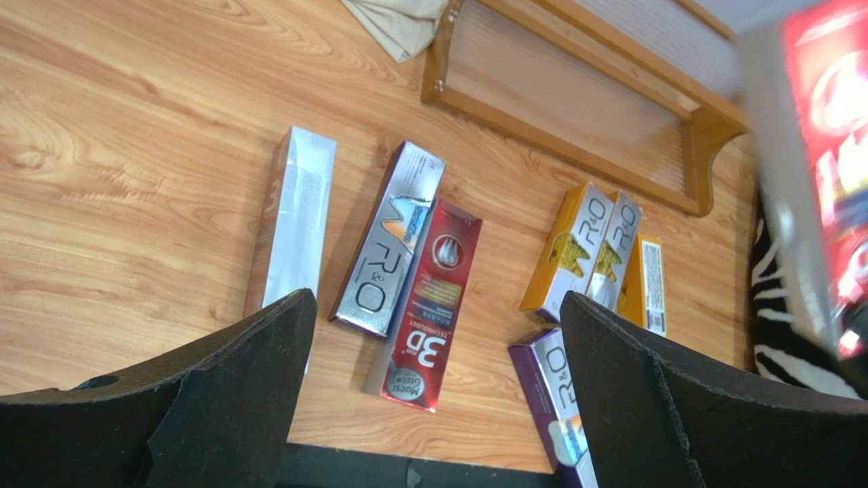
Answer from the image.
Prompt: Which way in the image, up or down, should the robot move the silver Sensitive carton @ [369, 293] to put it at the long red toothpaste carton @ [408, 368]? Format: JSON
Response: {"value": "down"}

Prompt: Should the robot shift its gripper right or left to make more space between the gripper and the silver Sensitive carton @ [369, 293]? Format: JSON
Response: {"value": "right"}

Prompt: Moving left or right — which one takes the gripper toward the long red toothpaste carton @ [408, 368]? Format: JSON
Response: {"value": "left"}

